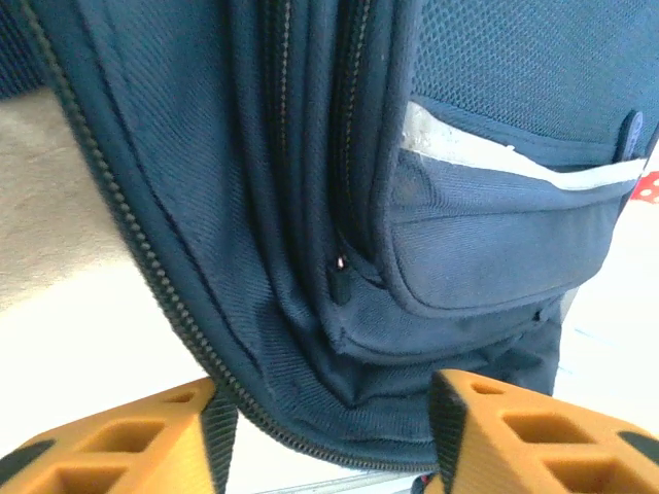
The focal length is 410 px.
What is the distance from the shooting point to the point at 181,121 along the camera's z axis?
79mm

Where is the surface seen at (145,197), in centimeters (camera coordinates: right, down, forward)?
(-3.3, -0.9, 7.3)

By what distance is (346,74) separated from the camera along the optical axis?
0.285ft

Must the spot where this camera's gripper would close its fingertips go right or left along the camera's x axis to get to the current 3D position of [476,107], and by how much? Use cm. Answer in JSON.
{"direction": "right", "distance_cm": 4.0}

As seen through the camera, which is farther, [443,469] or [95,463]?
[443,469]

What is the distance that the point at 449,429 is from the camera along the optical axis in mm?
80

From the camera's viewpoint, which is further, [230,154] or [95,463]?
[230,154]

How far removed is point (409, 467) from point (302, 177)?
0.087m

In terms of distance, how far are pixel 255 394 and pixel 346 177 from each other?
0.176 feet

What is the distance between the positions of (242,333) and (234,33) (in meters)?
0.062

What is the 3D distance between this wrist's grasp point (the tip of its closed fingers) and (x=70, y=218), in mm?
80

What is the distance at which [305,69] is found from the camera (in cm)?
8.4

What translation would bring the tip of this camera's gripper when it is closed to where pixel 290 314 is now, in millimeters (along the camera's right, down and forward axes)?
(-10, -18, 4)

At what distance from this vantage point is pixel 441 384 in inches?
3.33

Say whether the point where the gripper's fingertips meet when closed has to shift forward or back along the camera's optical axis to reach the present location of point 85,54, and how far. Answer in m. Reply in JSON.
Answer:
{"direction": "back", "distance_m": 0.030}

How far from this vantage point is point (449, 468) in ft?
0.266

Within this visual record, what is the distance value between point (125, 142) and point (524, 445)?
8.1 cm

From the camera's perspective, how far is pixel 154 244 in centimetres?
7.4

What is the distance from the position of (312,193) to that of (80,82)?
4.9 centimetres

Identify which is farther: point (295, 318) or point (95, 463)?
point (295, 318)

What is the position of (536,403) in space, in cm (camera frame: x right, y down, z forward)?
(3.8, 2.8, 7.2)

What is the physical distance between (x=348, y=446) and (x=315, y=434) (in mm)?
12

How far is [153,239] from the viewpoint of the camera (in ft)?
0.243

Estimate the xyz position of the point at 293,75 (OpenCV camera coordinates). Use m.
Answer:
(-0.007, -0.036, 0.085)

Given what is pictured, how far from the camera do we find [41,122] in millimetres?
91
